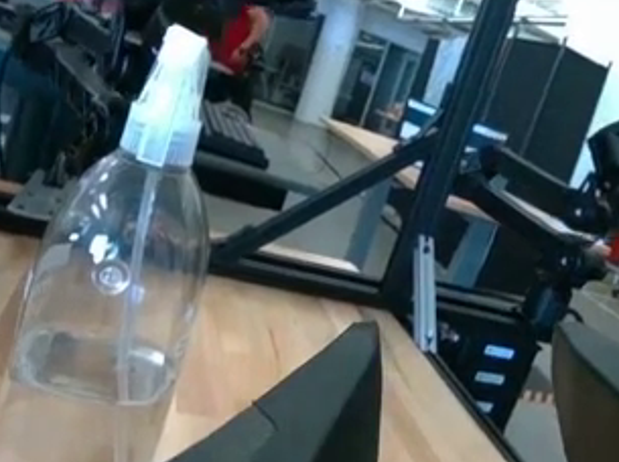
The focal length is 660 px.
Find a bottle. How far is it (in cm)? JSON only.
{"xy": [116, 276], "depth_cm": 28.6}
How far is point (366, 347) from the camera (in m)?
0.094
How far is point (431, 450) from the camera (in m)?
0.537
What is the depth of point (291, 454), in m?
0.063
